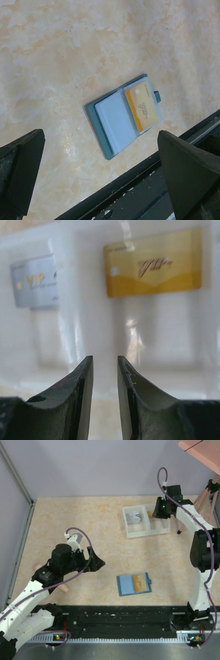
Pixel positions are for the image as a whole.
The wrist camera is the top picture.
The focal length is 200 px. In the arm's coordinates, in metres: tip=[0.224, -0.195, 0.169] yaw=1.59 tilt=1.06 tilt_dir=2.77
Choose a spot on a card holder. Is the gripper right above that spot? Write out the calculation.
Card holder: pixel (110, 137)
Where the gripper would land: (36, 130)
Offset right in the image ≈ 0.122 m
Offset up in the image ≈ -0.013 m
Image right, in the arm's axes = (cos(yaw), sin(yaw)) = (cos(1.59), sin(1.59)) = (-0.019, 1.000)
Image up, in the arm's axes = (-sin(yaw), cos(yaw)) = (-1.000, -0.019)
Move = offset right * image right + offset up * image up = 0.122 * (-0.019, 1.000) + (-0.013) * (-1.000, -0.019) = (0.011, 0.122) m
Goal = tip + move = (0.224, -0.195) + (0.011, 0.122) = (0.235, -0.073) m
Length of the move = sqrt(0.011^2 + 0.122^2) = 0.122 m
Lined up (within 0.02 m)? 0.122 >= 0.02, so no
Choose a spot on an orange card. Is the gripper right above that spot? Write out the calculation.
Orange card: pixel (141, 108)
Where the gripper would land: (36, 130)
Offset right in the image ≈ 0.191 m
Offset up in the image ≈ 0.040 m
Image right, in the arm's axes = (cos(yaw), sin(yaw)) = (cos(1.59), sin(1.59)) = (-0.019, 1.000)
Image up, in the arm's axes = (-sin(yaw), cos(yaw)) = (-1.000, -0.019)
Move = offset right * image right + offset up * image up = 0.191 * (-0.019, 1.000) + 0.040 * (-1.000, -0.019) = (-0.044, 0.190) m
Goal = tip + move = (0.224, -0.195) + (-0.044, 0.190) = (0.180, -0.005) m
Length of the move = sqrt((-0.044)^2 + 0.190^2) = 0.195 m
Lined up (within 0.02 m)? 0.195 >= 0.02, so no
